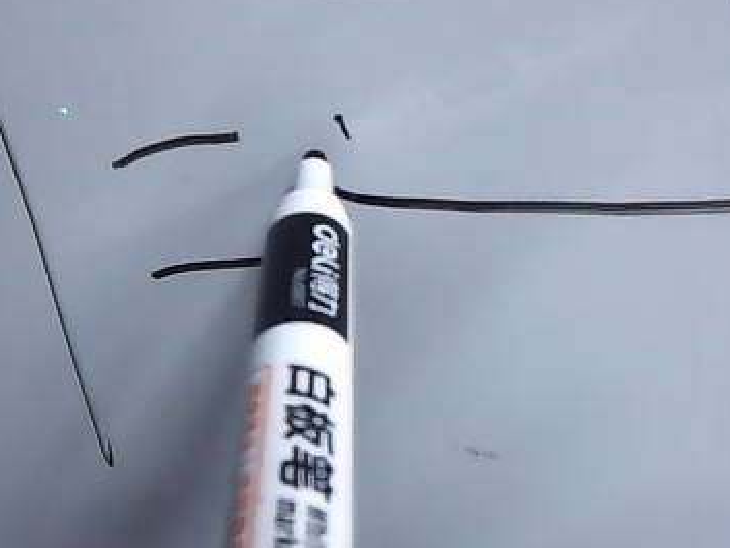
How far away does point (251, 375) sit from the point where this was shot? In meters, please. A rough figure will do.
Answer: roughly 0.13 meters
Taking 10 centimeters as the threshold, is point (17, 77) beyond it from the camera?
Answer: yep
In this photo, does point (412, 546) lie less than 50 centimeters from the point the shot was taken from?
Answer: yep
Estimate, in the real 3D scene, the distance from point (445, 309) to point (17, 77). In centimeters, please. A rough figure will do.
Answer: roughly 10 centimeters
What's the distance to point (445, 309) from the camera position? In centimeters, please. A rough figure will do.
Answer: roughly 19 centimeters
